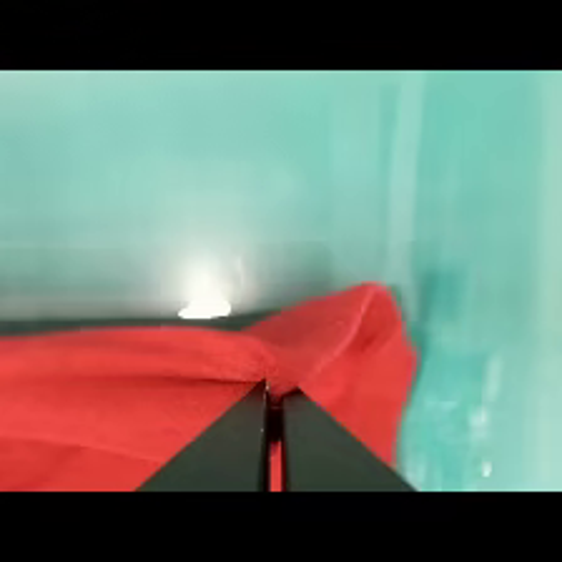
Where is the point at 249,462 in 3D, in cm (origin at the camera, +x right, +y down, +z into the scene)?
(0.1, 3.1, 11.8)

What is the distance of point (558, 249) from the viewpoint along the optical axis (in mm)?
304

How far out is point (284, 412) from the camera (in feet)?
0.463

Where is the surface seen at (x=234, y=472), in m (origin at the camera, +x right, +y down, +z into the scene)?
(-0.002, 0.031, 0.111)

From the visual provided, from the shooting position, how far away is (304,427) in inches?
5.16

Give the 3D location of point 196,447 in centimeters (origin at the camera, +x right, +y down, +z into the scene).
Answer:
(-1.0, 2.9, 12.1)

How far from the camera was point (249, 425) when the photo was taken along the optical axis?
13.3cm

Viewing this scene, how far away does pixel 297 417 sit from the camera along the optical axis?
0.137m

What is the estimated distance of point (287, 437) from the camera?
131 millimetres

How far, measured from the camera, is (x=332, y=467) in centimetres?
11.1

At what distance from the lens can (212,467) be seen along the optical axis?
0.112 metres

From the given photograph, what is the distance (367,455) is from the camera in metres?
0.116
